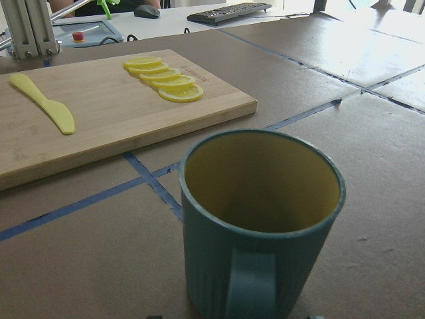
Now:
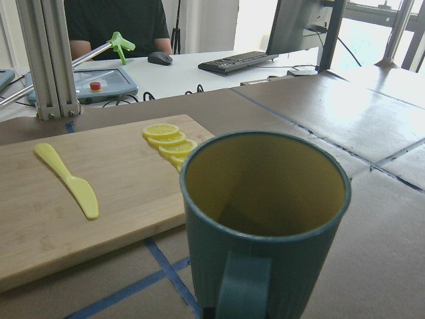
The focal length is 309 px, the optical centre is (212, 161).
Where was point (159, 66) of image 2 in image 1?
[146, 20]
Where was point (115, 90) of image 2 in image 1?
[99, 40]
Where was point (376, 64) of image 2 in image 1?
[372, 7]
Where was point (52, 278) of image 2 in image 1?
[27, 186]
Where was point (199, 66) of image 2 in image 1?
[188, 18]
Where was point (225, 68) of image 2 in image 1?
[215, 18]
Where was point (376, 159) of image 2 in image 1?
[367, 84]
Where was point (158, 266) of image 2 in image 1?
[137, 174]
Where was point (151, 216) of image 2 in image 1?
[130, 130]
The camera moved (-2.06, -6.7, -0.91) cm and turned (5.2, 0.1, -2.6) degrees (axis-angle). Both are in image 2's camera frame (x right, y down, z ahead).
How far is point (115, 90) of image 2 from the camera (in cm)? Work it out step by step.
Match in image 1: (99, 40)
Lens distortion: small
Corrected for the turn = (99, 40) rotated by (-5.2, -0.1, 2.6) degrees = (107, 66)
Disparity in y = 66 − 90 = -24 px
Pixels from centre = 66 − 161 = -95 px
Depth = (focal length × move down − pixels from centre × move ahead) ÷ disparity = (309 × (-6.7) − (-95) × (-0.91)) ÷ (-24) = (-2070.3 − 86.45) ÷ (-24) = -2156.75 ÷ (-24) = 89.9 cm
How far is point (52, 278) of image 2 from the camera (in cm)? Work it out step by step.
Match in image 1: (27, 186)
Lens distortion: small
Corrected for the turn = (27, 186) rotated by (-5.2, -0.1, 2.6) degrees = (23, 206)
Disparity in y = 206 − 278 = -72 px
Pixels from centre = 206 − 161 = 45 px
Depth = (focal length × move down − pixels from centre × move ahead) ÷ disparity = (309 × (-6.7) − 45 × (-0.91)) ÷ (-72) = (-2070.3 − (-40.95)) ÷ (-72) = -2029.35 ÷ (-72) = 28.2 cm
